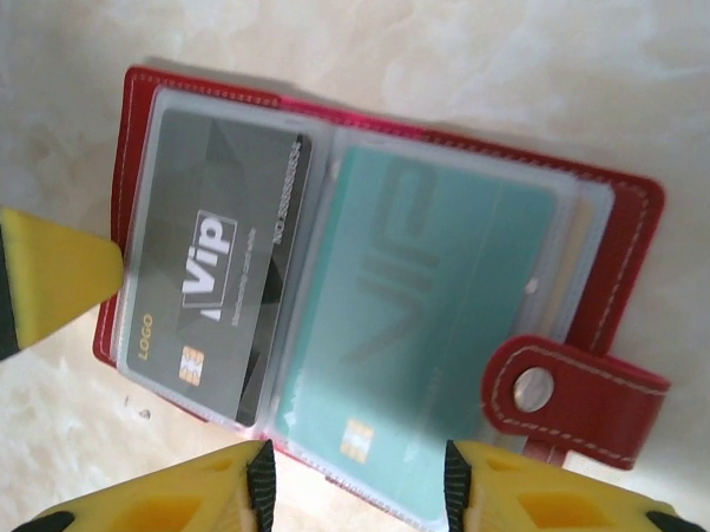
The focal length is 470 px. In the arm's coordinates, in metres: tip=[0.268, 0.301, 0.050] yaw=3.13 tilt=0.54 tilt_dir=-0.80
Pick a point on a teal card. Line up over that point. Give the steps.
Teal card: pixel (440, 307)
Spot straight below the gripper: (404, 416)
Error right in the image ≈ 0.009 m
Error up in the image ≈ 0.029 m
Image right, in the arm's axes = (cos(yaw), sin(yaw)) = (cos(3.13), sin(3.13)) = (-1.000, 0.012)
Image up, in the arm's axes = (-sin(yaw), cos(yaw)) = (-0.012, -1.000)
Move = error right × image right + error up × image up = 0.009 × (-1.000, 0.012) + 0.029 × (-0.012, -1.000) = (-0.009, -0.029) m
New position = tip + move = (0.268, 0.301) + (-0.009, -0.029) = (0.259, 0.272) m
Distance to move = √((-0.009)² + (-0.029)²) = 0.030 m
Lined up before the move (within 0.02 m)? 0.030 ≥ 0.02, so no
